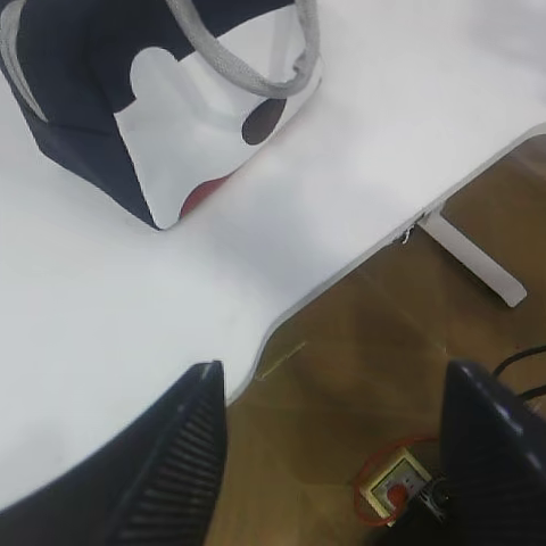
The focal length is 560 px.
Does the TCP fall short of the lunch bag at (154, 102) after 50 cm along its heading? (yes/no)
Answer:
No
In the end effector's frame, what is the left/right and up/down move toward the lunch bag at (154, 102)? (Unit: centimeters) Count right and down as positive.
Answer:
(-11.7, -3.6)
